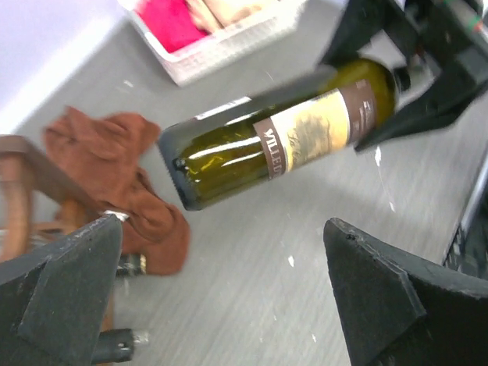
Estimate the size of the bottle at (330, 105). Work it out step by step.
True span ≈ 22.4 cm
Endpoints: (170, 174), (422, 67)
Span in pixels = √((422 - 170)² + (174 - 67)²) = 274 px
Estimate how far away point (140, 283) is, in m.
0.48
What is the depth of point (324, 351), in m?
0.45
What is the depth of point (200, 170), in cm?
24.8
